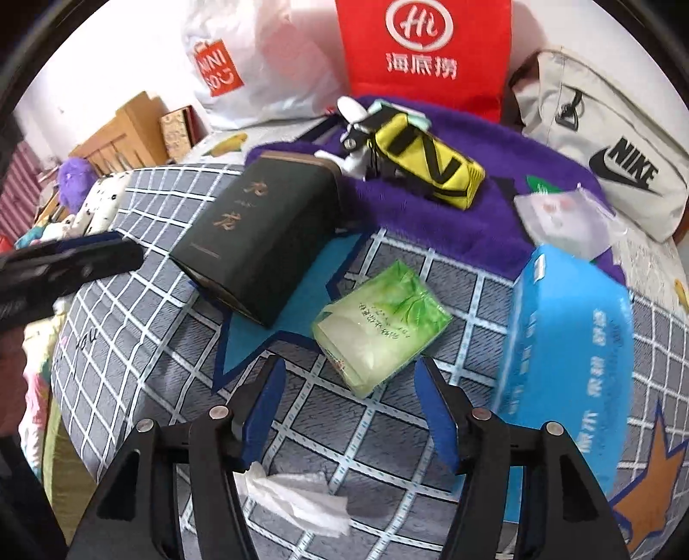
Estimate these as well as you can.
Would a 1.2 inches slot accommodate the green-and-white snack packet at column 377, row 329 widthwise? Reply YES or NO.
NO
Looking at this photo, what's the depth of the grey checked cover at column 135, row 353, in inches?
The depth is 7.1 inches.
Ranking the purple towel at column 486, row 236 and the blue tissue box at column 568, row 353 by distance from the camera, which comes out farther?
The purple towel, it's more distant.
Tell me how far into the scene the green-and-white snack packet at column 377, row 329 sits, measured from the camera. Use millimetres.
I'd say 149 millimetres.
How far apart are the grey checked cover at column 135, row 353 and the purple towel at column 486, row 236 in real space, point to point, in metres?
Approximately 0.308 metres.
